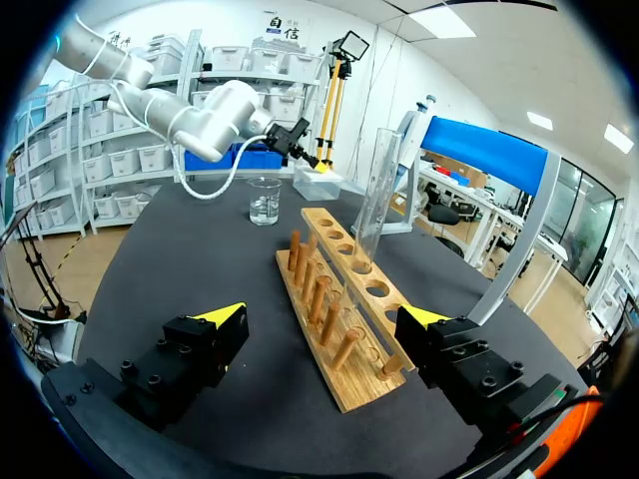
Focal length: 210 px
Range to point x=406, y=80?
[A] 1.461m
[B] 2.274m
[B] 2.274m
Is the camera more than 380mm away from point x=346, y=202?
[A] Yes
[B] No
[A] Yes
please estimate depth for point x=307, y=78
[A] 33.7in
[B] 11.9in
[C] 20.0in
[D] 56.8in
[D] 56.8in
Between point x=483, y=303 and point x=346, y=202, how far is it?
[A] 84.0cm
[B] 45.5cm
[B] 45.5cm
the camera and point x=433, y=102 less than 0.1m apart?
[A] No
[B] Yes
[A] No
